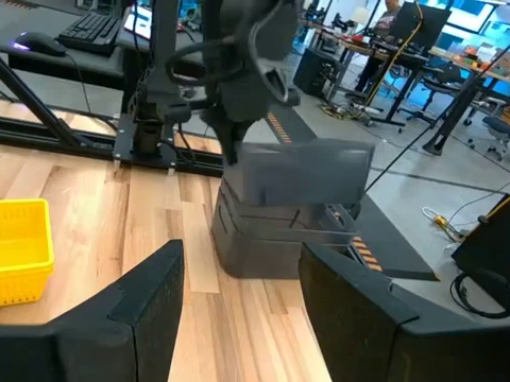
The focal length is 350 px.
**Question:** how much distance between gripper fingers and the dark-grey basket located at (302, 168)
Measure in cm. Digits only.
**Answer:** 35.5

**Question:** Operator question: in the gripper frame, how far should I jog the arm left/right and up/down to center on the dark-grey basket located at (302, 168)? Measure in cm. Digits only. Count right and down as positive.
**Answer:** 10.3, 7.1

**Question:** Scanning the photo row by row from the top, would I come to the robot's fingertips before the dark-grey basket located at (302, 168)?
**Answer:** no

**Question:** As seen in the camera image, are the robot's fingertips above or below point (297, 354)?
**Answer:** above

